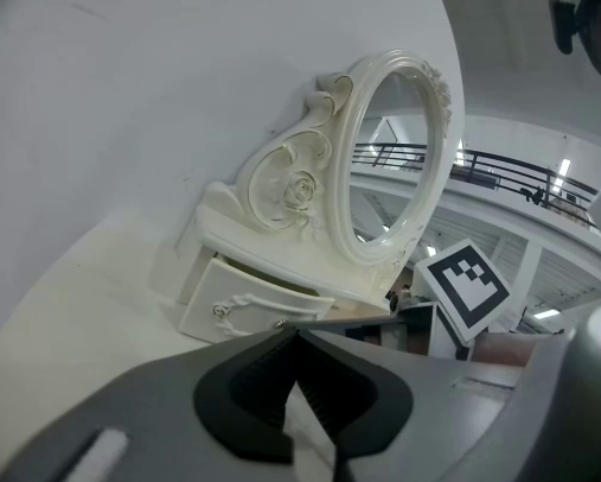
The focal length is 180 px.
When you look at this photo, can you tell me which of the two, pixel <441, 283> or pixel <417, 101>, is positioned farther away from the camera that took it? pixel <417, 101>
Can you tell me which is farther away, pixel <160, 198> or pixel <420, 327>? pixel <160, 198>
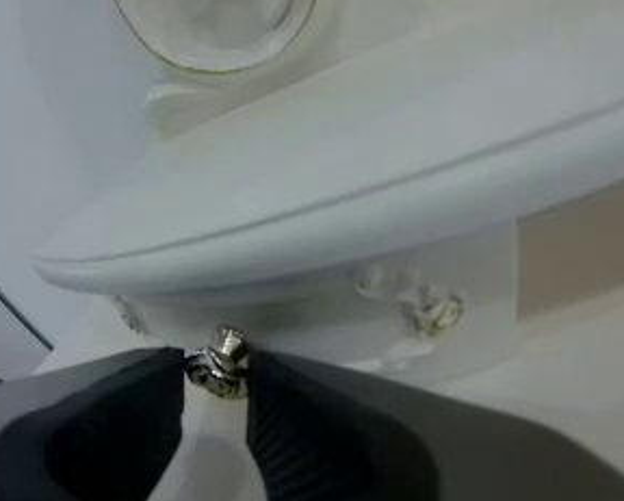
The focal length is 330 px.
When you look at this photo, can you tell me which of the two, pixel <89, 148> or the small metal drawer knob located at <219, 358>, is positioned farther away from the camera that took it? pixel <89, 148>
Can you tell me which is farther away, pixel <235, 380> or pixel <252, 248>? pixel <235, 380>
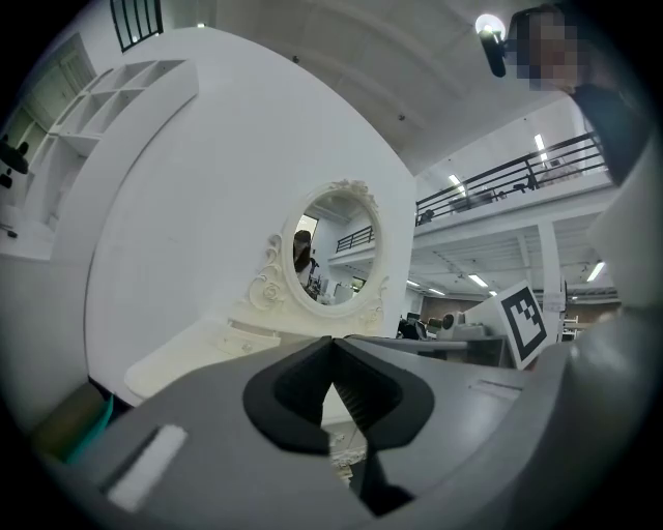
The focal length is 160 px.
When you look at this photo, can you tell me which of the two, pixel <406, 276> or pixel <400, 346>, is positioned farther away from the camera that took it? pixel <406, 276>
Can you tell me which is farther away, pixel <227, 137> or pixel <224, 348>? pixel <227, 137>
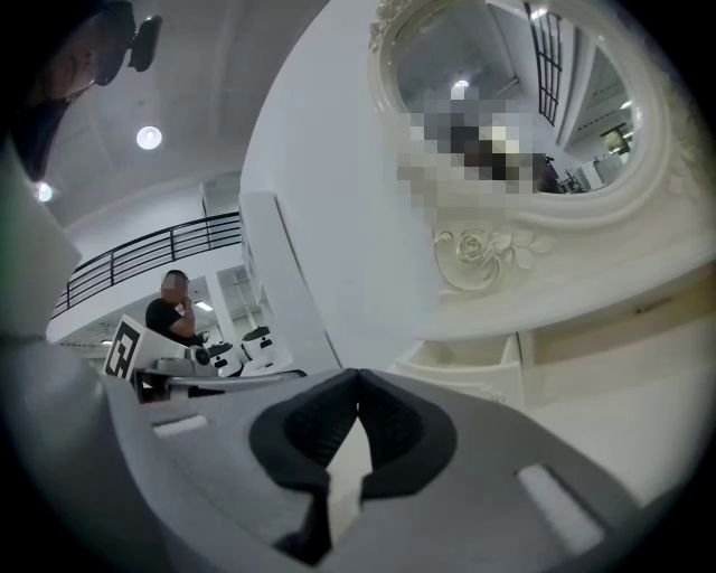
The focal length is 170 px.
When you look at this photo, can you tell me which of the two, pixel <309, 193> or the drawer located at <469, 362>, is positioned farther away from the camera that took it? pixel <309, 193>
Can you tell me which is farther away, pixel <363, 200> or pixel <498, 216>? pixel <363, 200>
